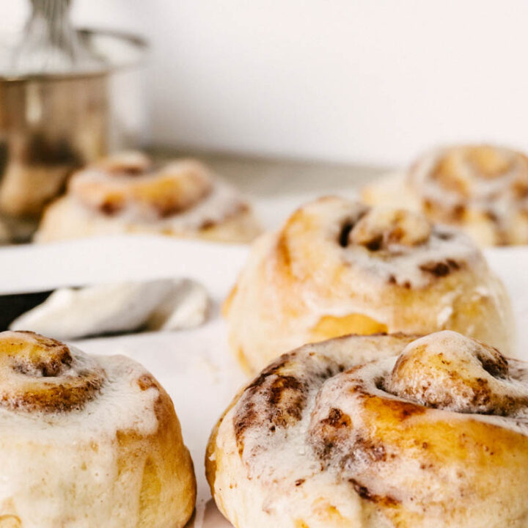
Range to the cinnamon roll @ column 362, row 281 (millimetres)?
365 mm

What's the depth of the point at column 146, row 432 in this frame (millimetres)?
315 mm

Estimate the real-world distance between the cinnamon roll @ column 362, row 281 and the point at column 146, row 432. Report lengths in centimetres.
9 cm

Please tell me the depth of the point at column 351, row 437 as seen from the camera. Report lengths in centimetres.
30 cm

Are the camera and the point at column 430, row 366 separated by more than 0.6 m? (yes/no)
No

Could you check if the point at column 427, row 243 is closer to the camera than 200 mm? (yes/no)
No

